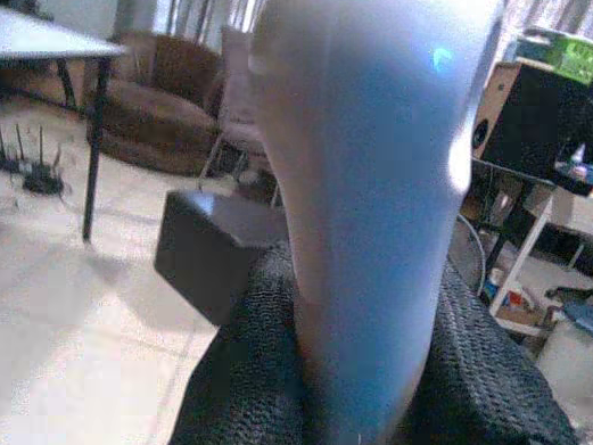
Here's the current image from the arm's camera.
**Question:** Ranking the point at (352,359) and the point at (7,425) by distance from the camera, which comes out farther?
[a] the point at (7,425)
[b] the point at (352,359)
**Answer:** a

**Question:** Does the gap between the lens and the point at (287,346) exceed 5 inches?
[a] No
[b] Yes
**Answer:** a

